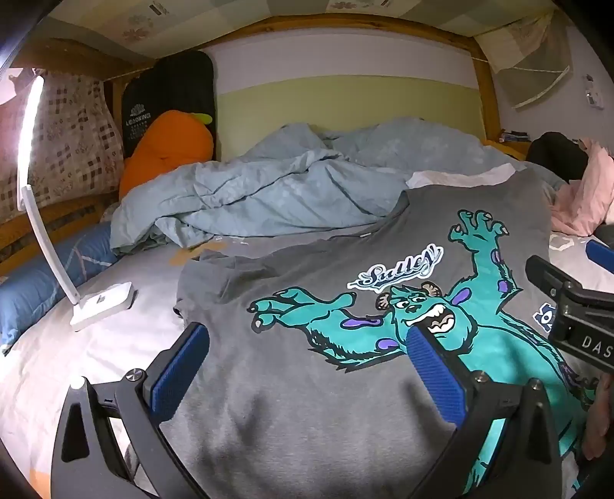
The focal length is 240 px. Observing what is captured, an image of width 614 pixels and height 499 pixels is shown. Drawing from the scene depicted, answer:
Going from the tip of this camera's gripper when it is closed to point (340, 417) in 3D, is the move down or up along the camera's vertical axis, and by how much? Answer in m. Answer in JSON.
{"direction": "down", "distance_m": 0.073}

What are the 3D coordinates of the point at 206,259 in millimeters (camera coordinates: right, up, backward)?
(-159, -5, -355)

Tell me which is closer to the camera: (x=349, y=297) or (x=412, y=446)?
(x=412, y=446)

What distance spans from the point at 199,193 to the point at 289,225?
29.2 cm

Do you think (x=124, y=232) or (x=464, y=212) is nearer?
(x=464, y=212)

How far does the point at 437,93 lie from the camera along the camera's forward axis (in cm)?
86.8

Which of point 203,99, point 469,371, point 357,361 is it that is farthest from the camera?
point 203,99

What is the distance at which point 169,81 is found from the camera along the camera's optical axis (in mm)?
742

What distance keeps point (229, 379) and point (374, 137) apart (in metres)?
0.90

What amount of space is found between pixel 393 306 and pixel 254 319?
0.490ft

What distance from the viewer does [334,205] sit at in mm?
528

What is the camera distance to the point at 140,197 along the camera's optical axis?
21.81 inches

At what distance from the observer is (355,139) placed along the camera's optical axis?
0.85 meters

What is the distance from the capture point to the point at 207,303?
0.27 m

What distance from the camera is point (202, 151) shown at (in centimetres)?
84.7

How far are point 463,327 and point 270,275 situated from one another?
0.26m

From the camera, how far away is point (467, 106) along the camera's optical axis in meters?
0.88

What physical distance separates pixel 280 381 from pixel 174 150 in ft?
3.10

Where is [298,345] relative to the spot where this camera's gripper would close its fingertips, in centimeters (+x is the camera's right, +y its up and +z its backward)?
(-0.7, -4.5, -7.2)

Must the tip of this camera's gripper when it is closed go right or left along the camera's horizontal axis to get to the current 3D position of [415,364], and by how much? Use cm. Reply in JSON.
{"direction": "right", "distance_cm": 5.3}

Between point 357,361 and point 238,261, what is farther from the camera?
point 238,261

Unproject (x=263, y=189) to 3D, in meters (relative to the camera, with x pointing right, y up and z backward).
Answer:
(-0.113, 0.178, -0.602)

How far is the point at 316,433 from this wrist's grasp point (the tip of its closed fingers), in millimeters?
79

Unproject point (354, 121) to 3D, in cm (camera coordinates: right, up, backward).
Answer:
(21.9, 61.3, -93.5)

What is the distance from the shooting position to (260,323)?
0.763ft

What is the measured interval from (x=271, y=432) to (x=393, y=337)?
0.13 metres

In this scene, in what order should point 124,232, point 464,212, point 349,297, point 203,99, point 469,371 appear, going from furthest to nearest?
1. point 203,99
2. point 124,232
3. point 464,212
4. point 349,297
5. point 469,371
